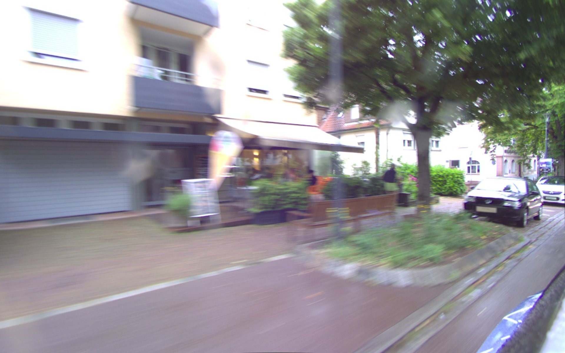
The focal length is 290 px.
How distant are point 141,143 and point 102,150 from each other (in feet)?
3.71

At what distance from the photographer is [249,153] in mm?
18810

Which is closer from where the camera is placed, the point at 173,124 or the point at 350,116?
the point at 173,124

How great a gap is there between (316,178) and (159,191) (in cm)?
645

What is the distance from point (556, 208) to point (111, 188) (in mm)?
17614

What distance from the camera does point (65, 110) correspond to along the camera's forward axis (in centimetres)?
828

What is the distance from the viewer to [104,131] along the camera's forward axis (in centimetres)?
793

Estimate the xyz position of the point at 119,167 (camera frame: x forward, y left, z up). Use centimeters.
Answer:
(930, 508, 18)

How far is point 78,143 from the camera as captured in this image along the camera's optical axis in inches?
337

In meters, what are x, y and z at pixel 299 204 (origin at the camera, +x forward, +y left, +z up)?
(8.42, -0.59, -0.86)

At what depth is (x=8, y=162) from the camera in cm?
772

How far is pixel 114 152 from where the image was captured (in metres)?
9.21

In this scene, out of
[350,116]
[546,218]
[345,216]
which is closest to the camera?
[345,216]

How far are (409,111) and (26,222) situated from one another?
11373 mm

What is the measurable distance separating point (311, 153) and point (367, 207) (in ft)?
24.7

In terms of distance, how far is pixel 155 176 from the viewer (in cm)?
1191

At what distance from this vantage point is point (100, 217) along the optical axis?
8.29m

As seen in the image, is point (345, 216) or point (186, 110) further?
point (186, 110)

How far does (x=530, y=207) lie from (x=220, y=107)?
10.1 metres

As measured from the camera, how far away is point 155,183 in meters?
10.5

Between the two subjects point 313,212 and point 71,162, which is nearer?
point 313,212

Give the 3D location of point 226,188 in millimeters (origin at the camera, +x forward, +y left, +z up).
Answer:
(12855, 2317, -659)

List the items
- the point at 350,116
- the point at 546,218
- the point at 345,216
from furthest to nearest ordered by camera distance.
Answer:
the point at 350,116
the point at 546,218
the point at 345,216
